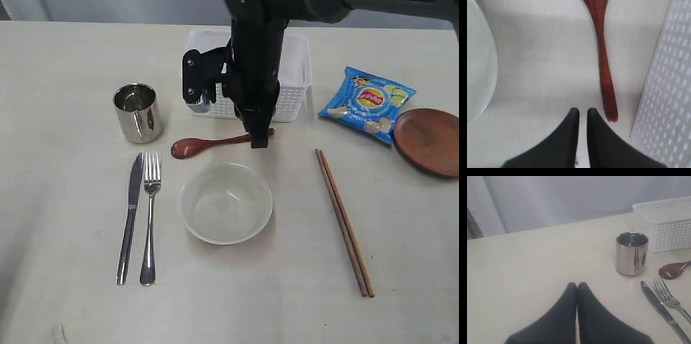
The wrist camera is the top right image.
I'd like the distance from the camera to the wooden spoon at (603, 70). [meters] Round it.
about 0.17 meters
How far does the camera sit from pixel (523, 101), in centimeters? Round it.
about 18 centimeters
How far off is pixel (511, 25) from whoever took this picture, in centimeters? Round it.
about 15 centimeters
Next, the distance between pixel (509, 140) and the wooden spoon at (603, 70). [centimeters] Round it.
about 13 centimeters
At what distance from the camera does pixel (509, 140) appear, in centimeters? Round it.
about 20 centimeters
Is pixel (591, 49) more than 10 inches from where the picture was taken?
nope
